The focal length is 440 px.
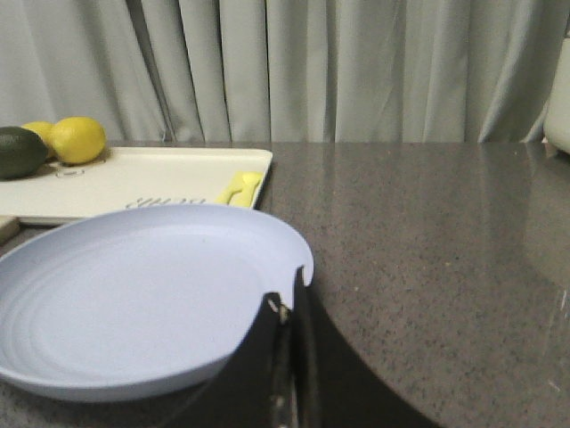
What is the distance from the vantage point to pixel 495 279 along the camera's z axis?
342 mm

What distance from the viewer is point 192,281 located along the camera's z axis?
1.121ft

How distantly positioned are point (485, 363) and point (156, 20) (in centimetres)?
66.8

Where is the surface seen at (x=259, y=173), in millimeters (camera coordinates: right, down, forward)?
(-29, -39, 560)

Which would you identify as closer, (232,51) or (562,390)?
(562,390)

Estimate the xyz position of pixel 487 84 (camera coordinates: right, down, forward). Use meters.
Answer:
(0.327, -0.190, 0.704)

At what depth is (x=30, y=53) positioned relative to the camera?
29.78 inches

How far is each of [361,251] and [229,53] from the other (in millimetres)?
467

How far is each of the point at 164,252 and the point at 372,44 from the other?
0.486 m

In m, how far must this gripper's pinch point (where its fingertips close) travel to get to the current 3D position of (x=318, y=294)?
0.213

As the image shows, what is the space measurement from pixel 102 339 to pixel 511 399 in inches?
9.41

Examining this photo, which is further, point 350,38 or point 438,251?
point 350,38

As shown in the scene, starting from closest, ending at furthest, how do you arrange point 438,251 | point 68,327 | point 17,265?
point 68,327
point 17,265
point 438,251

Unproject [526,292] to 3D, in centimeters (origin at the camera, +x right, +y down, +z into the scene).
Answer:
(17.9, 6.5, 32.4)

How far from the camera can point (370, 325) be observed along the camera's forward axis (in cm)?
29.0

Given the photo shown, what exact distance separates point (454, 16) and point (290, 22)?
244mm

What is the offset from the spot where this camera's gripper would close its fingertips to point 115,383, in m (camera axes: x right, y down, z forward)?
(-0.080, 0.051, 0.088)

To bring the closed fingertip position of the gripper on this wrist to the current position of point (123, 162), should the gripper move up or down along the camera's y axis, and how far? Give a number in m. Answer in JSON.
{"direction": "up", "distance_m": 0.092}

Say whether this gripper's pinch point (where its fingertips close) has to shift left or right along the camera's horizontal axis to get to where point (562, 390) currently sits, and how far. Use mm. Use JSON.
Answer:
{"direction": "right", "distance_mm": 147}

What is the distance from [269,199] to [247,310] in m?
0.225

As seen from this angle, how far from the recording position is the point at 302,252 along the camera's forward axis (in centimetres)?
32.5

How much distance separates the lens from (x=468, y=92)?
0.710 meters

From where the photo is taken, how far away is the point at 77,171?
60.4 centimetres

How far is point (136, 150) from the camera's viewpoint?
26.56 inches

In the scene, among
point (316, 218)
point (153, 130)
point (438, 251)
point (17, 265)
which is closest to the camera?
point (17, 265)

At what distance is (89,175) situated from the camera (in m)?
0.588

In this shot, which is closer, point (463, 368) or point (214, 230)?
point (463, 368)
